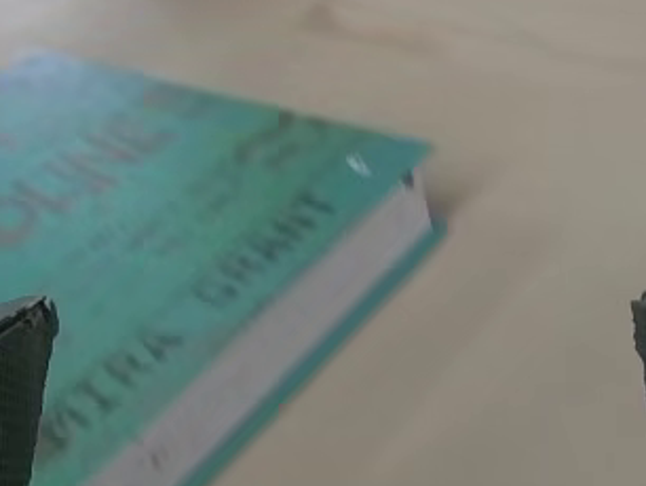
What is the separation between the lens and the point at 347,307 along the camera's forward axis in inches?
9.67

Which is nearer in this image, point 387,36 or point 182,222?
point 182,222

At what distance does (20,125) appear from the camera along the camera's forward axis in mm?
347

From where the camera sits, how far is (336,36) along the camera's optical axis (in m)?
0.408

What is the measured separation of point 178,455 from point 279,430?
30mm

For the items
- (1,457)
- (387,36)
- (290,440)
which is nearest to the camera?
(1,457)

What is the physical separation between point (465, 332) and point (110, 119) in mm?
173

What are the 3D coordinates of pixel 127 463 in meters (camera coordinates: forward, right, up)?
(0.193, -0.046, -0.052)

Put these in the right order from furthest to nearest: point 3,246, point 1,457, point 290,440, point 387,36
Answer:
point 387,36 > point 3,246 > point 290,440 > point 1,457

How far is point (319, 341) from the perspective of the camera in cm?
23.9

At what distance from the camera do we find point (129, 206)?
0.275 metres

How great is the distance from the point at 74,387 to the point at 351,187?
0.325 feet

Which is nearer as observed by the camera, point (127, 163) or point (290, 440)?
point (290, 440)

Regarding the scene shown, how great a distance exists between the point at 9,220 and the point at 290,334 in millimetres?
121

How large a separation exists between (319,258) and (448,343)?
43mm

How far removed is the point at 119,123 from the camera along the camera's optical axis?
324 millimetres

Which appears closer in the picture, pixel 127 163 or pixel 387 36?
pixel 127 163

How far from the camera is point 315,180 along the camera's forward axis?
260 mm

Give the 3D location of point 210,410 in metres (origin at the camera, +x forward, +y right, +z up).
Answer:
(0.211, -0.029, -0.043)

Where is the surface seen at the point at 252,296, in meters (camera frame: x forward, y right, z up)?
(0.223, -0.019, -0.014)

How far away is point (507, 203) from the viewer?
0.910 feet

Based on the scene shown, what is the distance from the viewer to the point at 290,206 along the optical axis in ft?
0.829
